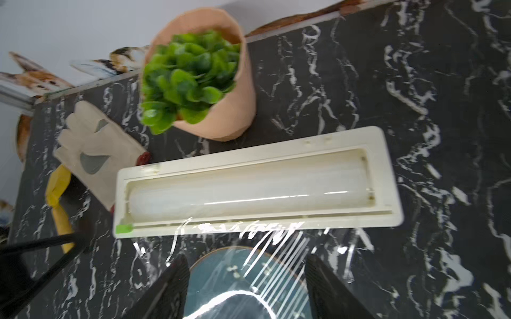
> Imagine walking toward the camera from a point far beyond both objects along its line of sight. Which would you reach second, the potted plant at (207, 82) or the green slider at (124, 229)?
The potted plant
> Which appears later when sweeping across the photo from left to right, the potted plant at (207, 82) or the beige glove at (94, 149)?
The potted plant
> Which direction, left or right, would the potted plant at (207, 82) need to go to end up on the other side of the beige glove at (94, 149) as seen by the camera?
Left
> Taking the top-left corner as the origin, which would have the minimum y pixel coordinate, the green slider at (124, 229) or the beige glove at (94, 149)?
The beige glove
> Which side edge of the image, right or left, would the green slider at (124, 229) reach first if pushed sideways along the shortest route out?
Left
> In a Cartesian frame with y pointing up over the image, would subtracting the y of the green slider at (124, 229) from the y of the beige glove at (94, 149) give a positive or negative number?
Positive
